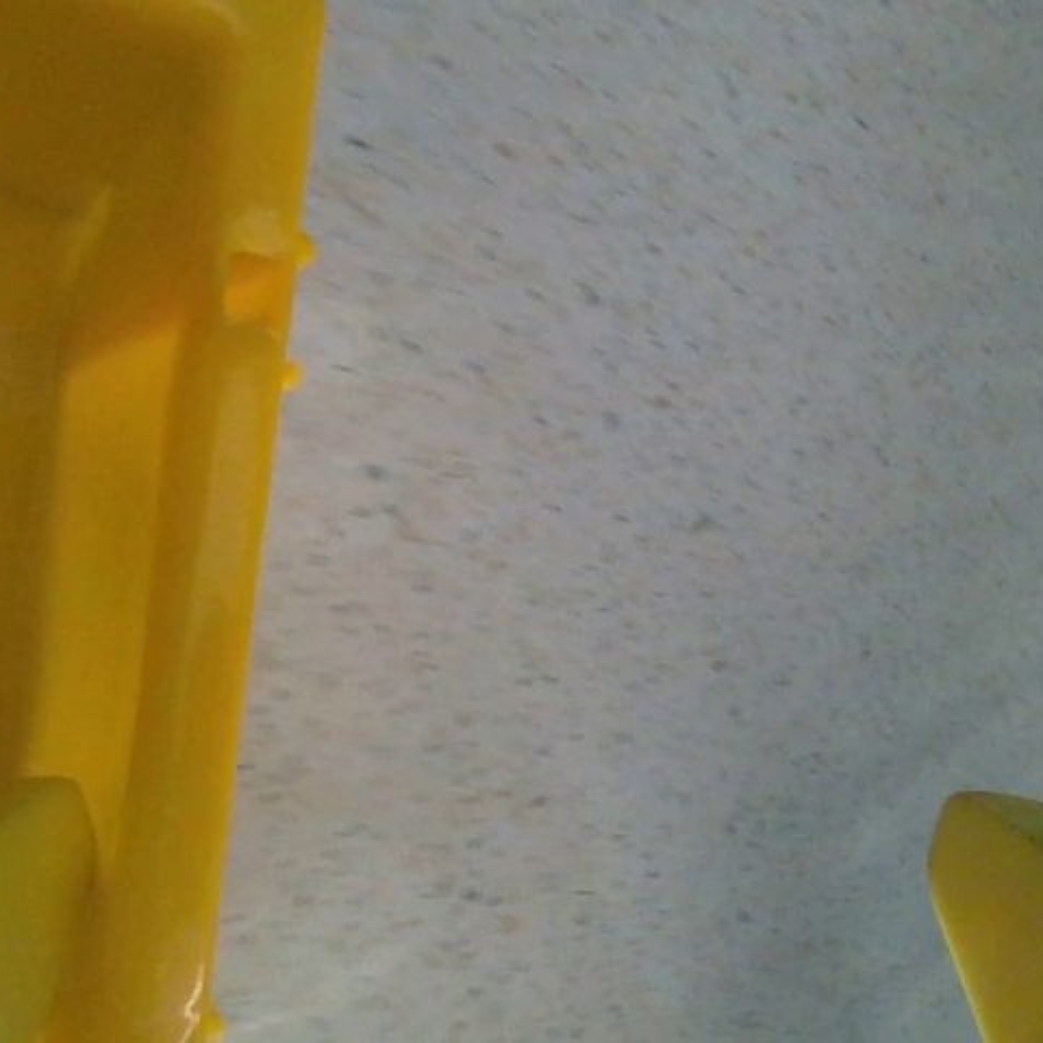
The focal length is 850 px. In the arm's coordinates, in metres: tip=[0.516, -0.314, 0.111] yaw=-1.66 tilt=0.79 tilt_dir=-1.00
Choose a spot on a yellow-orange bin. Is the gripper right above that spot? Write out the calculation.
Yellow-orange bin: pixel (55, 248)
Where the gripper would land: (218, 688)
Gap right in the image ≈ -0.030 m
Gap up in the image ≈ 0.079 m
Image right, in the arm's axes = (cos(yaw), sin(yaw)) = (cos(-1.66), sin(-1.66)) = (-0.089, -0.996)
Image up, in the arm's axes = (-sin(yaw), cos(yaw)) = (0.996, -0.089)
Move = gap right × image right + gap up × image up = -0.030 × (-0.089, -0.996) + 0.079 × (0.996, -0.089) = (0.081, 0.023) m
Target = tip + move = (0.516, -0.314) + (0.081, 0.023) = (0.597, -0.291) m
Distance to move = √(0.081² + 0.023²) = 0.084 m
Lined up (within 0.02 m)? 0.084 ≥ 0.02, so no
